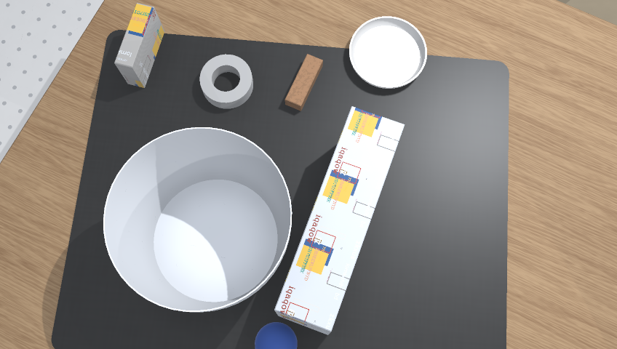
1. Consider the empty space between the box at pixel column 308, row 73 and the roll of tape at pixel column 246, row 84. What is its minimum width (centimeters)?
4.1 centimeters.
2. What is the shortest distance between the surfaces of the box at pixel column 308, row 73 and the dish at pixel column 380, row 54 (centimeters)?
3.1 centimeters.
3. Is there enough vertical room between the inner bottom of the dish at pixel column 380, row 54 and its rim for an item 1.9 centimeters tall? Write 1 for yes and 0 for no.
0
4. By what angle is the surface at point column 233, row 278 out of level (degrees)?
0 deg.
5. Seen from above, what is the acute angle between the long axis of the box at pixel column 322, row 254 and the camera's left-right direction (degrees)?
70 deg.
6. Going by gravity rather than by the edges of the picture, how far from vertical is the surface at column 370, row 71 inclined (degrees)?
90 deg.
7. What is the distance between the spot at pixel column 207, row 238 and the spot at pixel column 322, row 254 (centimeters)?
15.7 centimeters.
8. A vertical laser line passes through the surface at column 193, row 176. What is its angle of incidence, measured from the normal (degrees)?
79 deg.
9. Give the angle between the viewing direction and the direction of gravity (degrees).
15 deg.
